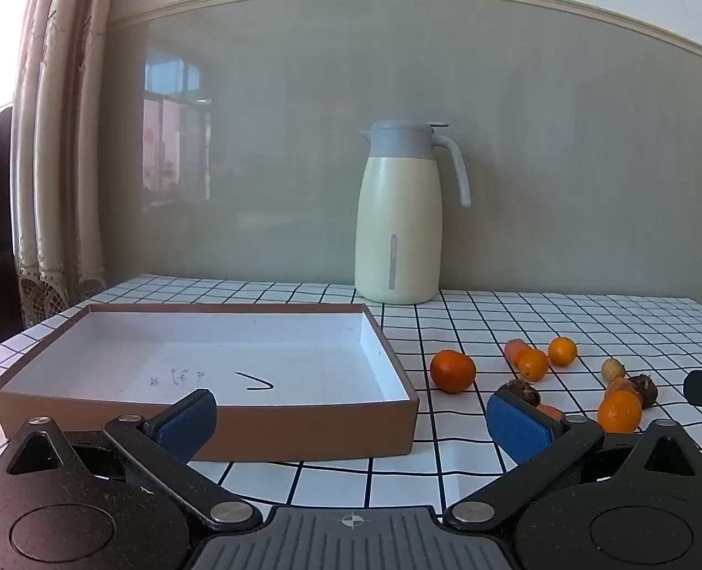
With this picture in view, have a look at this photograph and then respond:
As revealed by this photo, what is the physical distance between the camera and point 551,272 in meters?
0.703

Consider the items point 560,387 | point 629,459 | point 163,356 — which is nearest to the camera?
point 629,459

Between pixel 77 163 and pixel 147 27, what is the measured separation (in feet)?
1.055

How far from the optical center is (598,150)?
64.1 cm

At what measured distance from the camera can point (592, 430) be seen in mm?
82

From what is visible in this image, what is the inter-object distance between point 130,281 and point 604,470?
79.6 centimetres

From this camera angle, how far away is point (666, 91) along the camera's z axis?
588 mm

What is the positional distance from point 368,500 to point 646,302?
698 millimetres

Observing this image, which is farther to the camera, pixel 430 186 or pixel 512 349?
pixel 430 186

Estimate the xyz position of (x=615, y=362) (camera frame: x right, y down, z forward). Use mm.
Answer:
(278, 80, 365)

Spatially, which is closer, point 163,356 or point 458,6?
point 163,356

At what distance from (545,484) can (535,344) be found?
1.501ft

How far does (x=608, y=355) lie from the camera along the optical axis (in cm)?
43.5

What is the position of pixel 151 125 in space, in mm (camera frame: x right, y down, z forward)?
(-397, -319, 708)

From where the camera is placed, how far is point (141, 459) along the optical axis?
2.80 inches

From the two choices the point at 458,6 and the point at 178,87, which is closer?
the point at 458,6

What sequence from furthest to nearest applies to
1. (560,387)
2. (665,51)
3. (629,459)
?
(665,51) > (560,387) > (629,459)

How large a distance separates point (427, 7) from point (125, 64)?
0.615m

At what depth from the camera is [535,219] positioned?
0.685 metres

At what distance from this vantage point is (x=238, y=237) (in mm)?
744

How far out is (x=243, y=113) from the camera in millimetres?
691

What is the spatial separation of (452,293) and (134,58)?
0.790 meters

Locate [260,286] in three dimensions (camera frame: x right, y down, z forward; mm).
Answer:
(-155, 3, 695)
